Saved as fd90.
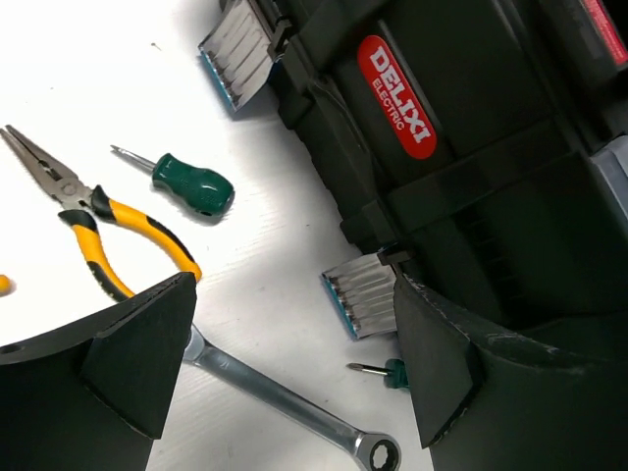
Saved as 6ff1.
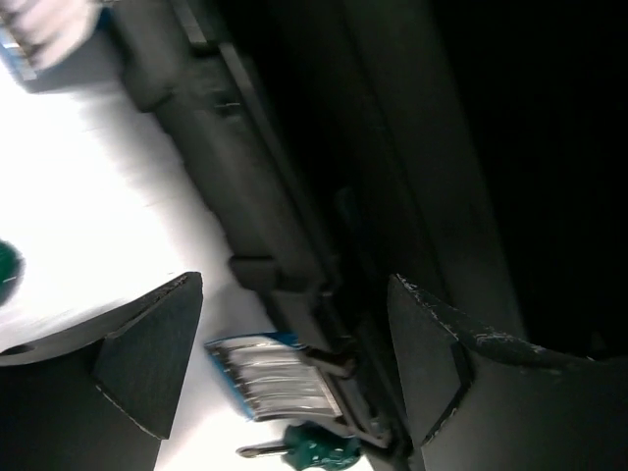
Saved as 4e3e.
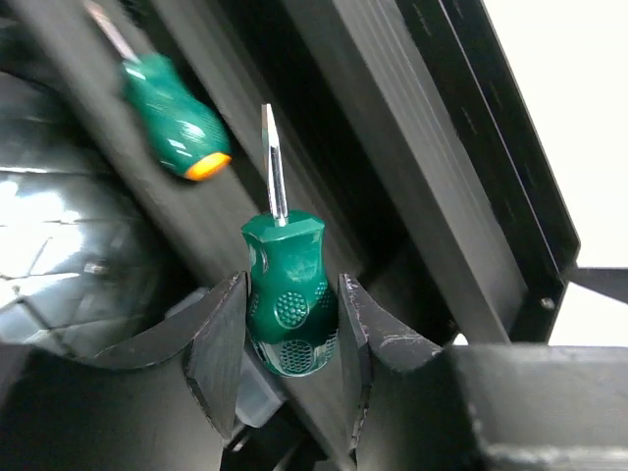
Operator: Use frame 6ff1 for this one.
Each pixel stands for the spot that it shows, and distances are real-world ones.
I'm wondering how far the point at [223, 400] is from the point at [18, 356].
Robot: 190 millimeters.
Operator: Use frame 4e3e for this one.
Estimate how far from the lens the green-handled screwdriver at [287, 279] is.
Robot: 125 millimeters.
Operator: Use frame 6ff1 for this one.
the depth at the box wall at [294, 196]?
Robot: 147 millimeters.
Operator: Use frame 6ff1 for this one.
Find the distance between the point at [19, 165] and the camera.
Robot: 175 millimeters.
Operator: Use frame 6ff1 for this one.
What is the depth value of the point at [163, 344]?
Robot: 112 millimeters.
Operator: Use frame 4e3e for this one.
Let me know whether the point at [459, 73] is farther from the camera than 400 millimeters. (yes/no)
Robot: No.
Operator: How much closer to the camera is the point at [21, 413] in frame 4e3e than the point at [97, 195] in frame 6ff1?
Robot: 160 millimeters.
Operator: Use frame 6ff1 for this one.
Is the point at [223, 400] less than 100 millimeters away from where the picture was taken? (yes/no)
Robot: No.
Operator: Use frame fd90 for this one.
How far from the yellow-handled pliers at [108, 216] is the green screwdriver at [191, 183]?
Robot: 62 millimeters.
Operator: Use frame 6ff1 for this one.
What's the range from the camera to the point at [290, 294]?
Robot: 165 millimeters.
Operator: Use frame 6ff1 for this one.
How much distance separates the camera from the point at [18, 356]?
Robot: 69 millimeters.
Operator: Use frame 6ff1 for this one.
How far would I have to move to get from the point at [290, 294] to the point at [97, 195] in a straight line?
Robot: 115 millimeters.
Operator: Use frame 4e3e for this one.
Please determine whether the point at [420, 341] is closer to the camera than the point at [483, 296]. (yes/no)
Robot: Yes.
